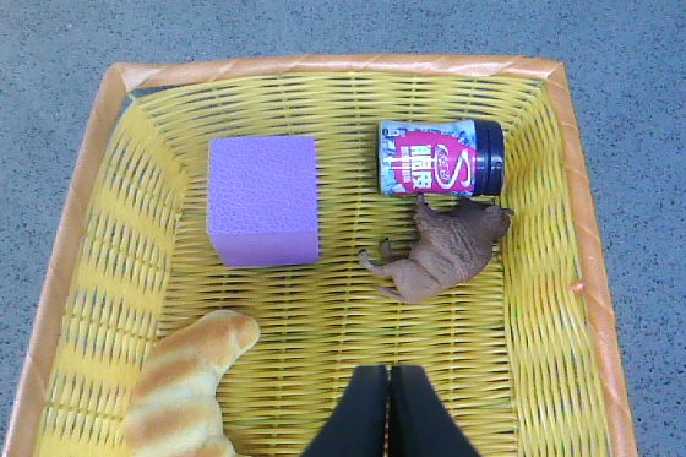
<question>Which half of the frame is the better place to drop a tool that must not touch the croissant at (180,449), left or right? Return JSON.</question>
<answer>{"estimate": "right"}</answer>
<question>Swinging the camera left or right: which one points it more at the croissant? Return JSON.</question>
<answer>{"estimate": "left"}</answer>
